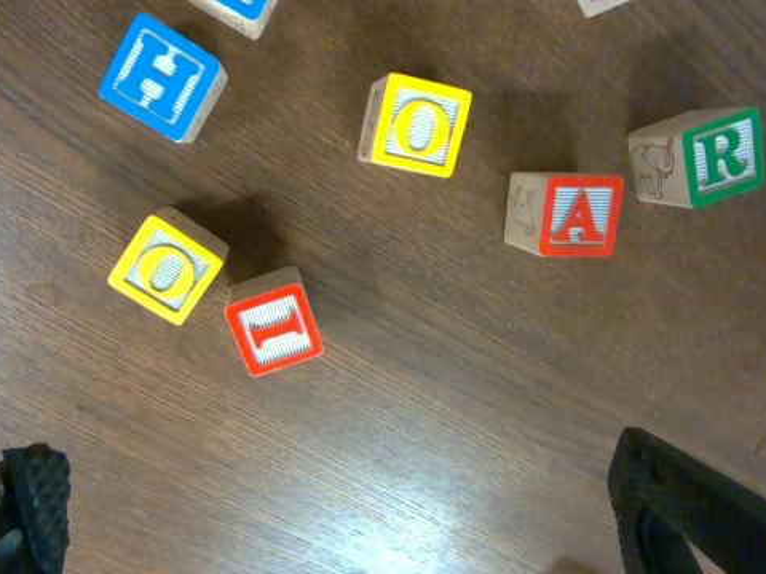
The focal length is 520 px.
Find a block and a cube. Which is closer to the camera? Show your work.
Block: pixel (165, 80), depth ≈ 16.7 cm
Cube: pixel (696, 152), depth ≈ 18.8 cm
Comparison: 16.7 < 18.8
Answer: block
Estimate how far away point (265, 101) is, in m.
0.200
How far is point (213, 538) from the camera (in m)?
0.248
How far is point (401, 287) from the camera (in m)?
0.224
